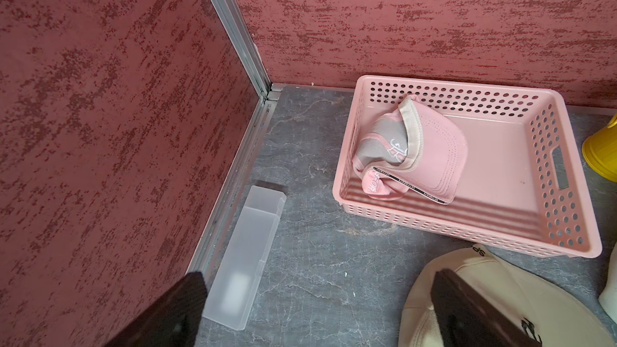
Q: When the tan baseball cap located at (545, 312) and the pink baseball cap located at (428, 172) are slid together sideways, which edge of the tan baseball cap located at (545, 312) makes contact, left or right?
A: Left
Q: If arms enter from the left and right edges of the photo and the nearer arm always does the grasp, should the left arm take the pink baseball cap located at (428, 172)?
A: No
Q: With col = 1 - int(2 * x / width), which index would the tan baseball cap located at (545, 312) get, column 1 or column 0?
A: Column 0
